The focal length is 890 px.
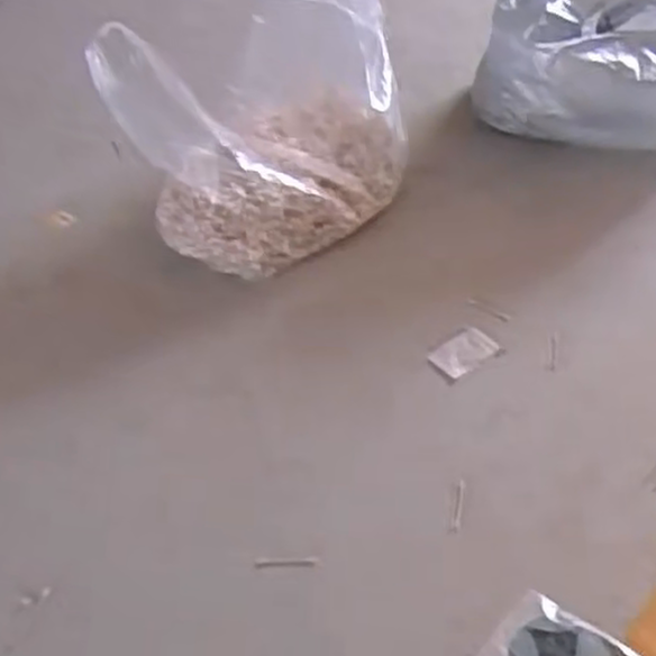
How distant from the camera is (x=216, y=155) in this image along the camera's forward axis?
4.461 feet

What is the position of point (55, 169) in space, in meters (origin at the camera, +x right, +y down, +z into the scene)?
(-0.486, -0.285, 1.616)

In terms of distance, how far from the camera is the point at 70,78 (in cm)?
180.3

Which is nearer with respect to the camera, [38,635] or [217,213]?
[38,635]

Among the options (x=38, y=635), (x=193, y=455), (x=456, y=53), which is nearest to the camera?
(x=38, y=635)

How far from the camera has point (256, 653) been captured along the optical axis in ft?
3.280

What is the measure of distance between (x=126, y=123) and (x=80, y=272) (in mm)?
258

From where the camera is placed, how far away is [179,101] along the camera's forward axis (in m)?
1.399

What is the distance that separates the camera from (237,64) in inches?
60.73

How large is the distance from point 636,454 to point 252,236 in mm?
641

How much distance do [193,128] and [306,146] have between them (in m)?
0.207

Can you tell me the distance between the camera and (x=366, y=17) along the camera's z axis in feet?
4.871

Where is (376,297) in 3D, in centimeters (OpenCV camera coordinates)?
(7.6, -4.8, 137.3)

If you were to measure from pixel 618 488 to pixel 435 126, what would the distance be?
0.871 m

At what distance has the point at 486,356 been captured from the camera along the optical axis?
4.180 ft

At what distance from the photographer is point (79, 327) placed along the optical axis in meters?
1.368

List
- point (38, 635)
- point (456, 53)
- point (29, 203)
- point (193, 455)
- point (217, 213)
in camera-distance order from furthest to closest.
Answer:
1. point (456, 53)
2. point (29, 203)
3. point (217, 213)
4. point (193, 455)
5. point (38, 635)

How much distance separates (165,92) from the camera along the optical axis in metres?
1.424

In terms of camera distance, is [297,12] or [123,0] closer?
[297,12]

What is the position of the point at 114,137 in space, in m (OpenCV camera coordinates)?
(-0.387, -0.347, 1.633)

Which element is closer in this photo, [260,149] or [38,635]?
[38,635]

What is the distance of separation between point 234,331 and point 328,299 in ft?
0.503

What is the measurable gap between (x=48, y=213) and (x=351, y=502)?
2.472ft
